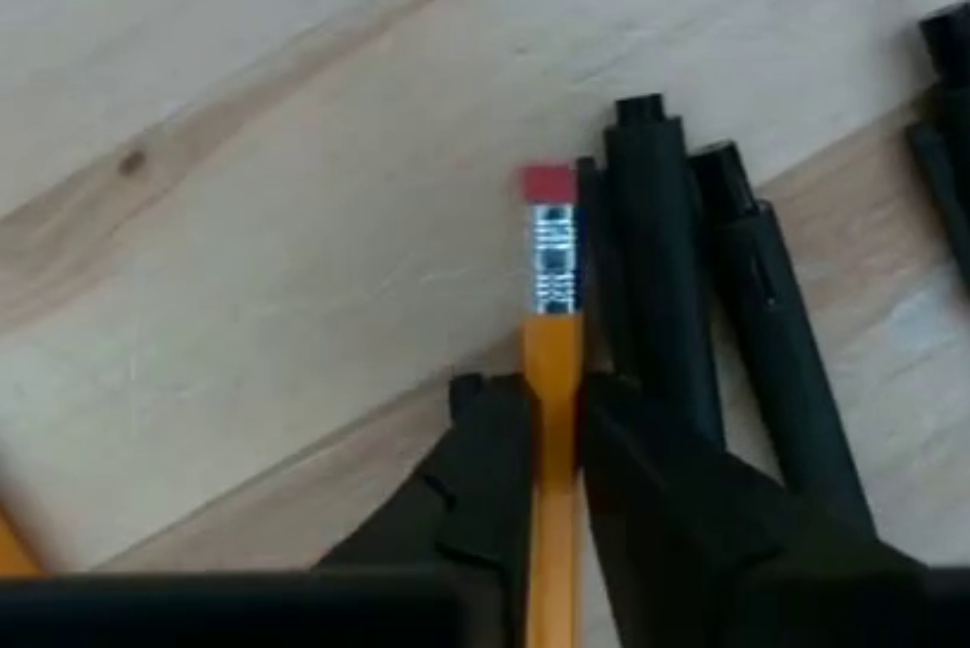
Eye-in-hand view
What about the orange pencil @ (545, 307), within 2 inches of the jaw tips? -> yes
